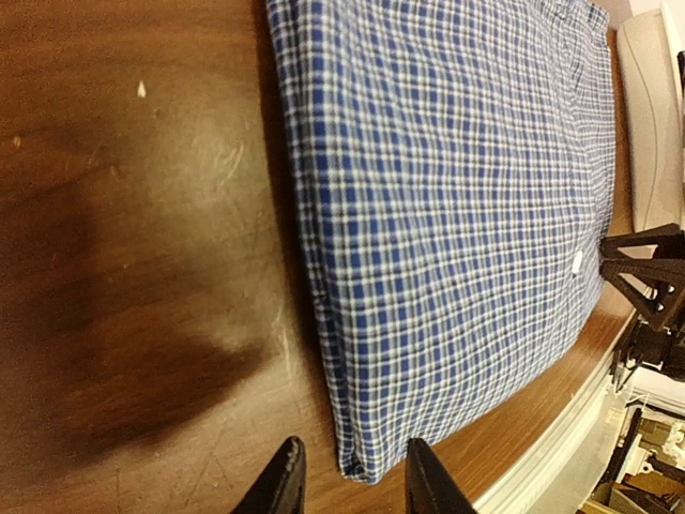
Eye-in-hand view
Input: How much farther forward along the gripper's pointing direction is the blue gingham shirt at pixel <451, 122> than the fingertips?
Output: About 6.9 centimeters along the axis.
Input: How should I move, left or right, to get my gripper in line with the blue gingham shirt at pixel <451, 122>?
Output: Confirmed: right.
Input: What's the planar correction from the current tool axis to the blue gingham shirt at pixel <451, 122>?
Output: The gripper should go 3.5 centimeters to the right and 8.5 centimeters up.
